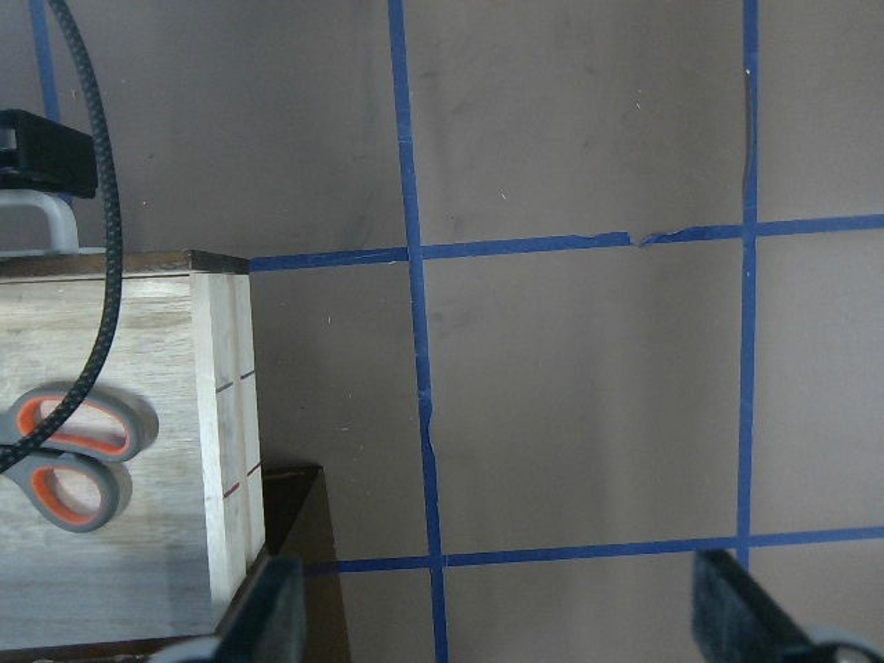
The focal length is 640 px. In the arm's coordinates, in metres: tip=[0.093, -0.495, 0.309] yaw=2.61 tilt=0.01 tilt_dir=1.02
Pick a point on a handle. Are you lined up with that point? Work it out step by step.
Handle: pixel (35, 473)
Going straight down, the gripper lands at: (464, 363)
Gap right in the image ≈ -0.238 m
Gap up in the image ≈ -0.033 m
Image right, in the arm's axes = (cos(yaw), sin(yaw)) = (cos(2.61), sin(2.61)) = (-0.862, 0.507)
Image up, in the arm's axes = (-sin(yaw), cos(yaw)) = (-0.507, -0.862)
Move = gap right × image right + gap up × image up = -0.238 × (-0.862, 0.507) + (-0.033) × (-0.507, -0.862) = (0.222, -0.092) m
Goal = tip + move = (0.093, -0.495) + (0.222, -0.092) = (0.315, -0.587) m
Distance to move = √(0.222² + (-0.092)²) = 0.240 m
Lined up (within 0.02 m)? 0.240 ≥ 0.02, so no
